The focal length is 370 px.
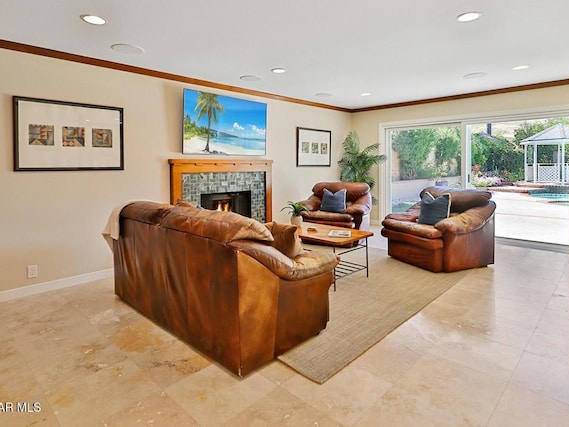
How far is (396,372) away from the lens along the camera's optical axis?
7.31 ft

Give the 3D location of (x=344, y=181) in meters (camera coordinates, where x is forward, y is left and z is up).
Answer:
(7.38, -1.20, 0.64)

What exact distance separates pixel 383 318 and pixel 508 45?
9.62ft

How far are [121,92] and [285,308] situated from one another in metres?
3.27

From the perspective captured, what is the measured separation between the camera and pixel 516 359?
7.67 ft

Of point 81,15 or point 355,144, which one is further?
point 355,144

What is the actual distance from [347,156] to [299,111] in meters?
1.54

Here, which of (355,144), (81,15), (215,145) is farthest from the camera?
(355,144)

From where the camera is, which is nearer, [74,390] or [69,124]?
[74,390]

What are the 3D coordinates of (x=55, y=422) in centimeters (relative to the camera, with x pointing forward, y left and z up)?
(183, 113, -103)

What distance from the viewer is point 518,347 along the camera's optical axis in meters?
2.49

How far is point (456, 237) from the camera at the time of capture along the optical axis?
412 cm

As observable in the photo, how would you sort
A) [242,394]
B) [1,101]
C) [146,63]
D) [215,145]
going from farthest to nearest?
[215,145] > [146,63] > [1,101] > [242,394]

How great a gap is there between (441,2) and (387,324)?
2430 mm

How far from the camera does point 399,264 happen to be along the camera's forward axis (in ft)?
14.8

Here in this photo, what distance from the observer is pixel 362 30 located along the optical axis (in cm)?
319

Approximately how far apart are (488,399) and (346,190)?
4524mm

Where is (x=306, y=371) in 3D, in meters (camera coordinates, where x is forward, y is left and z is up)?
(2.22, -0.13, -0.95)

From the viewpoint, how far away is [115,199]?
4.21 meters

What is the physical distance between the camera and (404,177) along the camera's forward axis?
23.4 feet

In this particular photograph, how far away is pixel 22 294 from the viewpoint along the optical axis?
3623mm

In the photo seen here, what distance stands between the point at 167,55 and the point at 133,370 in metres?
3.05

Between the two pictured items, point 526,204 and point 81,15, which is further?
point 526,204
